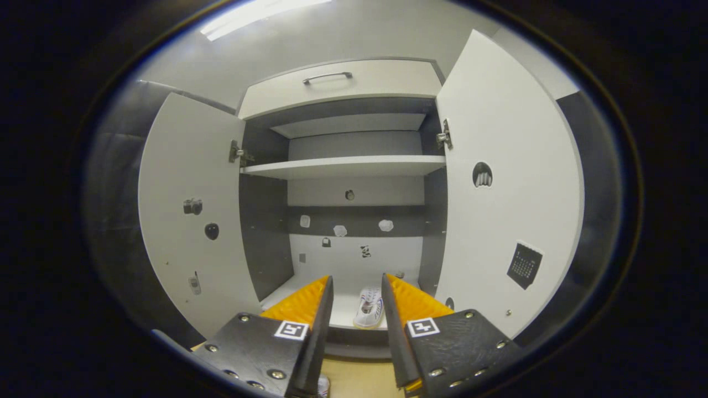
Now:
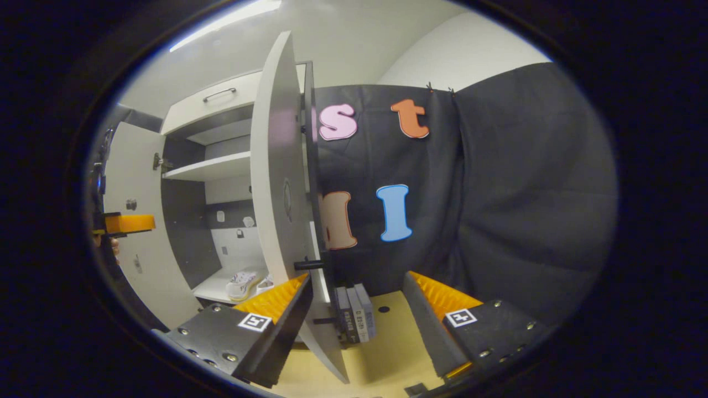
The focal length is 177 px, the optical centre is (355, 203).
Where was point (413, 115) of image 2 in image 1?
hidden
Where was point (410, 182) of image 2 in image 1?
hidden
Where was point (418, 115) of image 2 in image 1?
hidden
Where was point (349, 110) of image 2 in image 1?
hidden
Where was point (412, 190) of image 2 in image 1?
hidden
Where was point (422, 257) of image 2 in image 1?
hidden
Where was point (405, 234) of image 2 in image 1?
hidden
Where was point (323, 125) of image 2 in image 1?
hidden
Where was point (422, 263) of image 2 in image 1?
hidden
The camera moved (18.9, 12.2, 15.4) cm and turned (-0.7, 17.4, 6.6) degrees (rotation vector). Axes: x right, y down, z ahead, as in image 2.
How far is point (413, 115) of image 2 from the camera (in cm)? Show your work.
In image 1: hidden, so can't triangulate
Depth by eye ≈ 74.4 cm
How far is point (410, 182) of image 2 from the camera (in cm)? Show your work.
In image 1: hidden, so can't triangulate
Depth by eye ≈ 73.6 cm
